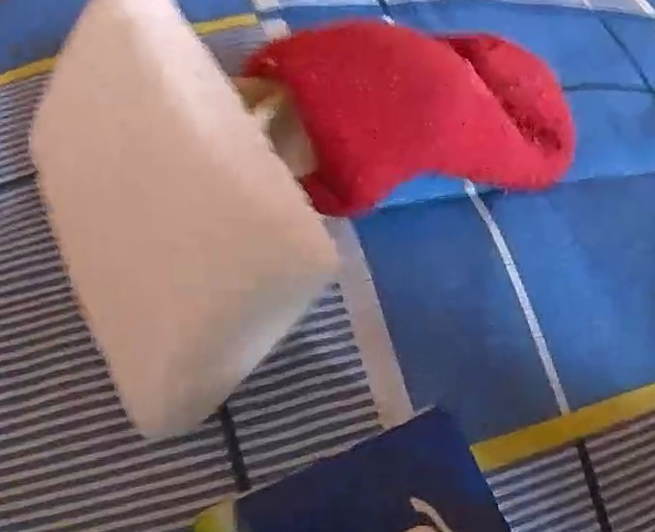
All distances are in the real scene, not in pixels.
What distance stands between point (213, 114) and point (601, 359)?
99 mm

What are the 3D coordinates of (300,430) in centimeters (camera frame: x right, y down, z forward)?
(-0.6, 3.3, 11.7)

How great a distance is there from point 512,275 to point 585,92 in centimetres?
7.6

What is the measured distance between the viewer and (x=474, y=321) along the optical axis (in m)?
0.126

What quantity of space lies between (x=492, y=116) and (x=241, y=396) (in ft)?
0.275

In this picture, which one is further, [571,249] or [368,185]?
[571,249]

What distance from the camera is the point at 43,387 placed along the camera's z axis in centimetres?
12.2

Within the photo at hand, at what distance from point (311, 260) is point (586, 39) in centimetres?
15.2

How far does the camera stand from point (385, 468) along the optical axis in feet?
0.318

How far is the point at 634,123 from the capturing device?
6.45 inches

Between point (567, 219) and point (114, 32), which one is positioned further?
point (567, 219)

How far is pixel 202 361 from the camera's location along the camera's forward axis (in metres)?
0.104

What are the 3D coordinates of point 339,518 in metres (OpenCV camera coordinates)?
(0.001, 0.042, 0.092)

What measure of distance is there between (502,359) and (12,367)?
4.40 inches

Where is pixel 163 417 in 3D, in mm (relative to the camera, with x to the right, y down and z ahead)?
(-33, 29, 112)

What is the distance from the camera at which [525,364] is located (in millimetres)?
123

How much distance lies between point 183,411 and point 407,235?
0.063m

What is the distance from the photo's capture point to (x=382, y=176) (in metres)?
0.118

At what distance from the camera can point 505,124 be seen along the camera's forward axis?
0.133 metres

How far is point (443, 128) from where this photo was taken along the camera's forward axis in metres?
0.123

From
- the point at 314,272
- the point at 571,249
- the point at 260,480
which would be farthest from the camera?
the point at 571,249

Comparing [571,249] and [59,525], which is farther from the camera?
[571,249]

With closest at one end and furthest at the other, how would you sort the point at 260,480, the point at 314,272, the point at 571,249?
the point at 314,272 → the point at 260,480 → the point at 571,249
